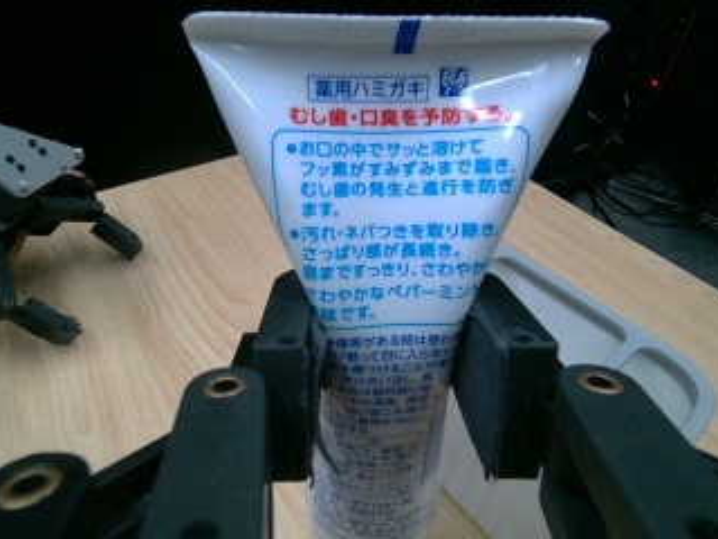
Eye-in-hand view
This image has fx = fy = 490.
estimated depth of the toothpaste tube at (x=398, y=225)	7.9 centimeters
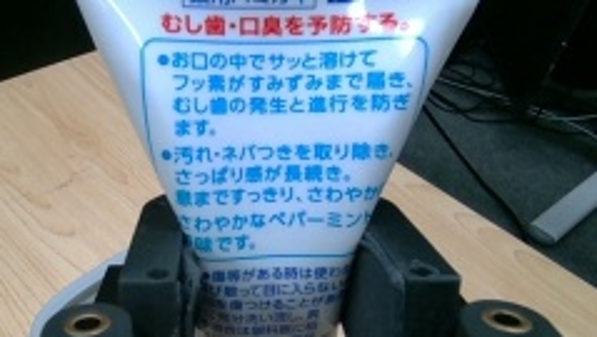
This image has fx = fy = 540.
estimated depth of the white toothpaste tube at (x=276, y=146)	7.9 centimeters
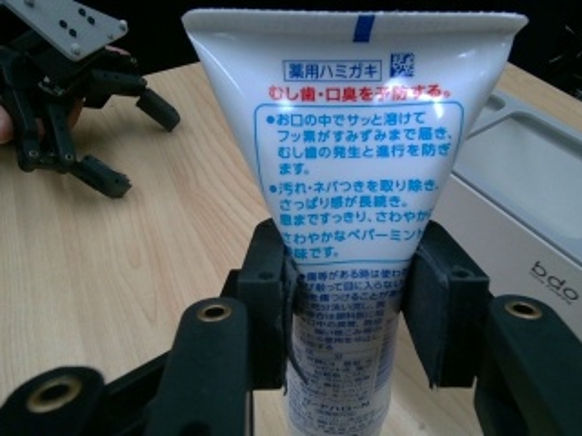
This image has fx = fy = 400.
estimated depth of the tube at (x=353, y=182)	7.8 centimeters
